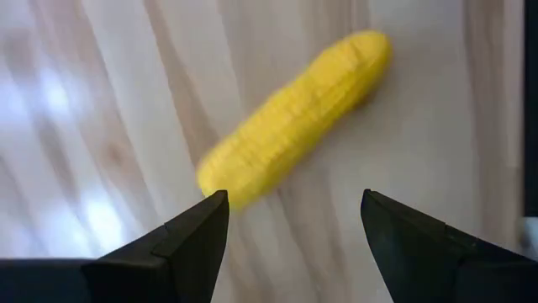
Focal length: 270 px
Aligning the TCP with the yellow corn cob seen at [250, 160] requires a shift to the left.
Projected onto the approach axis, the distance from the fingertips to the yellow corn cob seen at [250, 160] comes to 3.0 cm.
